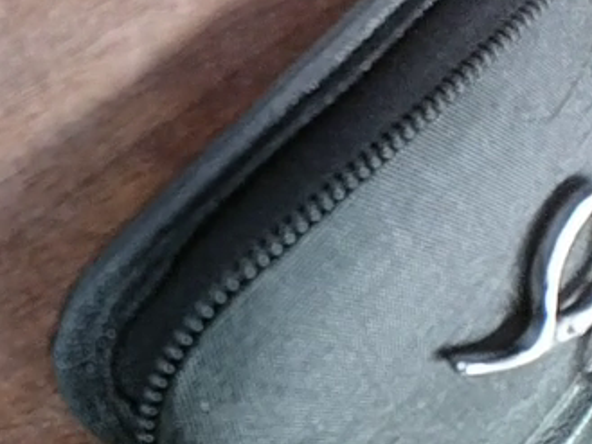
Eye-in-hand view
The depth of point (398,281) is 9 cm.
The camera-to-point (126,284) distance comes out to 8 cm.
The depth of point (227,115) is 8 cm.
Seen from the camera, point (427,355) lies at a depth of 10 cm.
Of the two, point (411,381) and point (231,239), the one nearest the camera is point (231,239).
